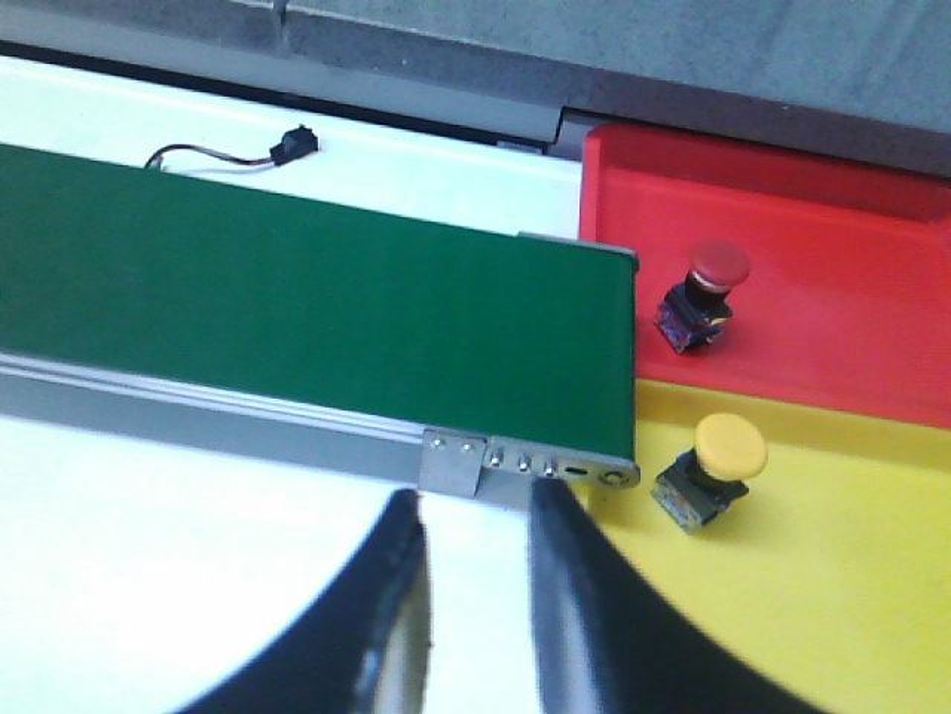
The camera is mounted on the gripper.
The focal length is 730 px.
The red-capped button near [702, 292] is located 38.1 centimetres from the end effector's fingertips.
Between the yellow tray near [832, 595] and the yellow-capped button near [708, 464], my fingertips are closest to the yellow-capped button.
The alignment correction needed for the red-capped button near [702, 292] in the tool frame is 14.1 centimetres right and 6.4 centimetres down.
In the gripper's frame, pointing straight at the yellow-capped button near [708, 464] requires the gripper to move down.
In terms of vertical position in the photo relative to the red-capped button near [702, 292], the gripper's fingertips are further down.
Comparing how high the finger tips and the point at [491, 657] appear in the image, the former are higher.
